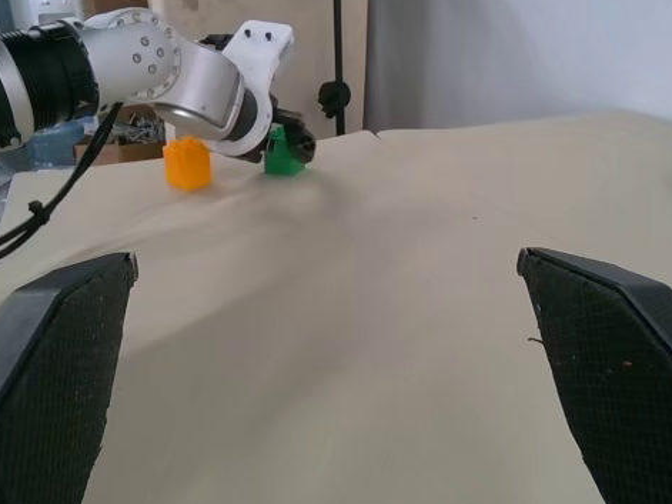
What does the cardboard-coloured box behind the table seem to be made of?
Brown cardboard
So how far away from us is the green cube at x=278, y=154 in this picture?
about 563 millimeters
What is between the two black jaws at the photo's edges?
The jaws are open and hold nothing, with only the table surface visible between them.
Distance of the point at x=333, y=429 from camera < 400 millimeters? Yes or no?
yes
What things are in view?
Robot arm, orange block, green block, table, black gripper jaws, cable, wall
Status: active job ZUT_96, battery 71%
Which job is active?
ZUT_96
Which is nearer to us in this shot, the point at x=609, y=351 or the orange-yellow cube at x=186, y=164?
the point at x=609, y=351
